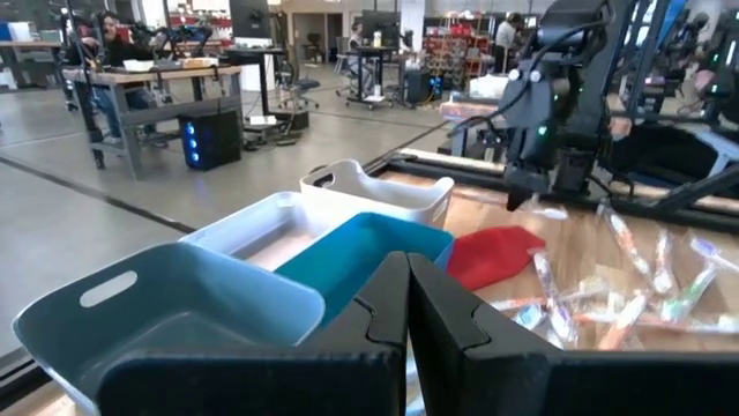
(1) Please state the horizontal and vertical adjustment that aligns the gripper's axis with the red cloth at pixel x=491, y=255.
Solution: Right 0.147 m and down 0.170 m.
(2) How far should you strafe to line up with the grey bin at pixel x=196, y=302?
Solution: Left 0.191 m.
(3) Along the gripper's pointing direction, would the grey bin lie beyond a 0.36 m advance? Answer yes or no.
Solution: No.
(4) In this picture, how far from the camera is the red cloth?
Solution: 0.497 m.
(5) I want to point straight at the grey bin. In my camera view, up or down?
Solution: Down.
